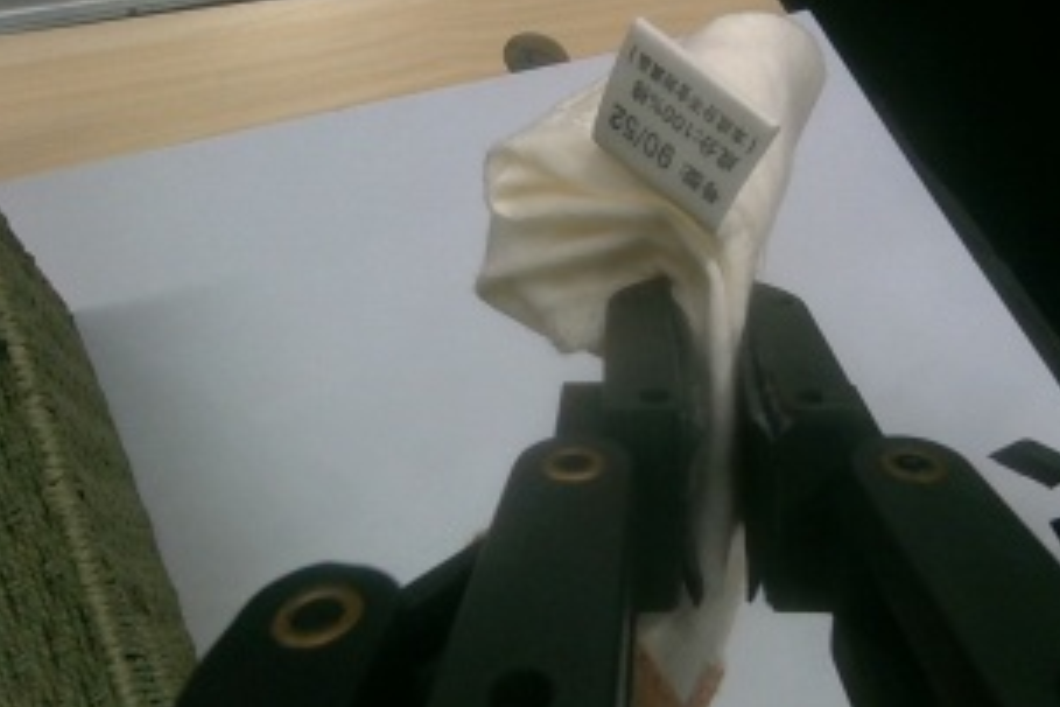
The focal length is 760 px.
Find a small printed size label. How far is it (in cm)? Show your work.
Position in the image: (680, 131)
Endpoints: (612, 75), (745, 177)
Span in pixels = √((745 - 612)² + (177 - 75)²) = 168 px
Actual span ≈ 2.1 cm
Depth = focal length · actual span / span in pixels = 760 · 2.1 / 168 = 9.5 cm
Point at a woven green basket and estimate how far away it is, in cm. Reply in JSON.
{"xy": [36, 631], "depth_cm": 29.8}
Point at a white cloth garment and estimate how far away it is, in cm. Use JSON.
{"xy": [585, 236], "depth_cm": 10.8}
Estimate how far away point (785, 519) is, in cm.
7.8
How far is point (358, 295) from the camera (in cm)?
40.5
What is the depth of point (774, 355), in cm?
8.9
